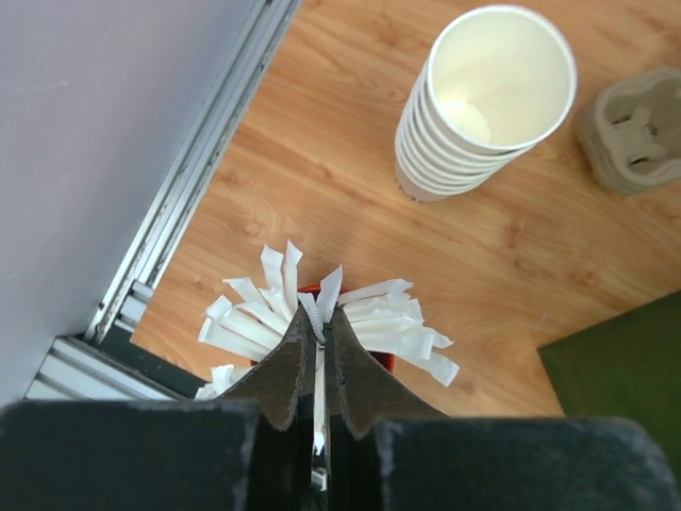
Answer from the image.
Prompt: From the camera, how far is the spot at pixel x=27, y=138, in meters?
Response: 0.327 meters

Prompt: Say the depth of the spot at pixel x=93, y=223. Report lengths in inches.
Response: 17.9 inches

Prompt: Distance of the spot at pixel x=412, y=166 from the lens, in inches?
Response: 14.7 inches

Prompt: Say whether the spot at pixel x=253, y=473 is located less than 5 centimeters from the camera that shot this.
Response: Yes

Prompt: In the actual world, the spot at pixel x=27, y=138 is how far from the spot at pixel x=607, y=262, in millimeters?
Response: 549 millimeters

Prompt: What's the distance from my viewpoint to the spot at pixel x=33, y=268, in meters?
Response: 0.399 meters

